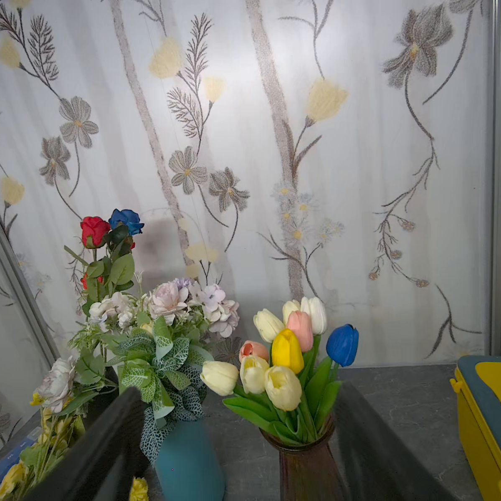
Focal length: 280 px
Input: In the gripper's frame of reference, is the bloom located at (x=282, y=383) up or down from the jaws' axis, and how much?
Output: 14.1 cm down
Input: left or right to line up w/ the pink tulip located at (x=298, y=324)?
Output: right
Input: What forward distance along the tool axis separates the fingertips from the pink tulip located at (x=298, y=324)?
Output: 20.0 cm
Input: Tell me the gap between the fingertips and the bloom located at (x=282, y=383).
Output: 19.1 cm
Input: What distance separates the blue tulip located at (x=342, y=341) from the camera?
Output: 32.2 cm
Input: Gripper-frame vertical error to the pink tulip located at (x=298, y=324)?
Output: 14.4 cm down
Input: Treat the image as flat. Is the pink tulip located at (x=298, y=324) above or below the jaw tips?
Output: above
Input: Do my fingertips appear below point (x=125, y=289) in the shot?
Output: yes
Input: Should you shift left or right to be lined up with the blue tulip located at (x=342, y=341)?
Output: right
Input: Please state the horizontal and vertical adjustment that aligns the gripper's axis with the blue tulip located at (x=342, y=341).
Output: 12.3 cm to the right and 14.9 cm down
